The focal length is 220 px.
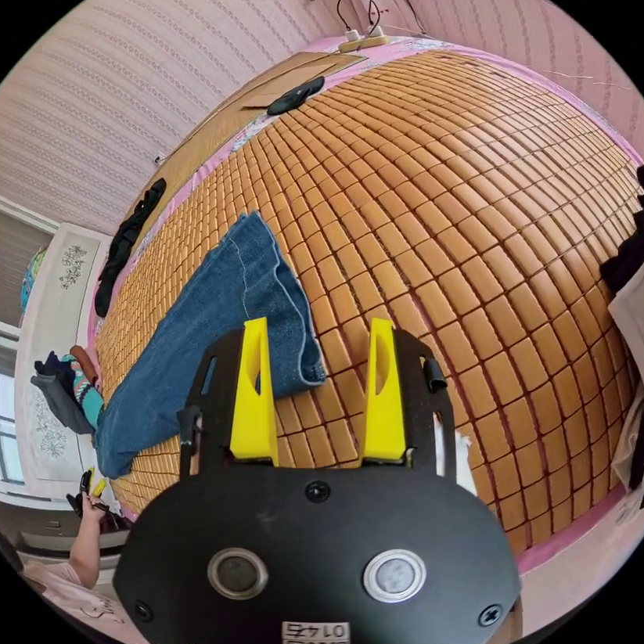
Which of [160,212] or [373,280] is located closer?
[373,280]

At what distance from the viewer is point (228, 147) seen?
469mm

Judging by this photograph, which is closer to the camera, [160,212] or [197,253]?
[197,253]

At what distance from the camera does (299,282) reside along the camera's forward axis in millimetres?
232

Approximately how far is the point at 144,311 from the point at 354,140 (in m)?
0.57

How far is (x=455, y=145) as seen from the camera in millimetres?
178

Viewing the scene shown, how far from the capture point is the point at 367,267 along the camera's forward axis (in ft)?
0.66

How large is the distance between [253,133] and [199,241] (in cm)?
33.2

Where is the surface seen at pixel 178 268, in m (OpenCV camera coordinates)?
(-0.294, -0.110, 0.389)

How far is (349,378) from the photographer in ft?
0.60

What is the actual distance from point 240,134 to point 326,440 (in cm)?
72.6

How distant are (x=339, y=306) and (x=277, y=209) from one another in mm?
182

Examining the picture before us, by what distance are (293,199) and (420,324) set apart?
0.23m

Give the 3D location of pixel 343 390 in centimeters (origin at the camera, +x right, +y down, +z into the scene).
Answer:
(1.9, 5.8, 18.2)

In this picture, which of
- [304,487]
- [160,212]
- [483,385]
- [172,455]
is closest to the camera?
[304,487]

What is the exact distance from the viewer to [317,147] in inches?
11.07

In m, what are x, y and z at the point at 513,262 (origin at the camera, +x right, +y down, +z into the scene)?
(0.158, -0.049, 0.137)

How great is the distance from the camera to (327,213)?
0.24 m

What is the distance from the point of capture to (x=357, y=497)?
0.04 meters

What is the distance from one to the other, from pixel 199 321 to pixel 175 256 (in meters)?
0.24

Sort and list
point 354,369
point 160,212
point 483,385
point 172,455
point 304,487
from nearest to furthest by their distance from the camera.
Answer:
1. point 304,487
2. point 483,385
3. point 354,369
4. point 172,455
5. point 160,212

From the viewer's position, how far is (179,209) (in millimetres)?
498

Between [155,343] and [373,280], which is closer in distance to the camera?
[373,280]
